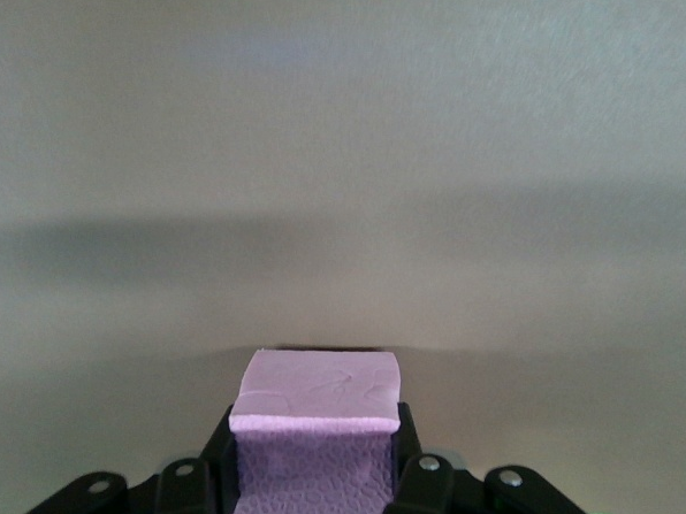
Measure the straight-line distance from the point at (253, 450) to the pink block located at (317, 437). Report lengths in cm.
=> Somewhere around 1.9cm.
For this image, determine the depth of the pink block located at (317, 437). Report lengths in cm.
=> Looks like 12.7cm.
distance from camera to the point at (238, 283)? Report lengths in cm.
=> 19.3cm.
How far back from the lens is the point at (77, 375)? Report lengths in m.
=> Roughly 0.210m.
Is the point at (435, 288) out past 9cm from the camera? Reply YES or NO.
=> YES
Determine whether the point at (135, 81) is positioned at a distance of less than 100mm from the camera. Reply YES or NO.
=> NO
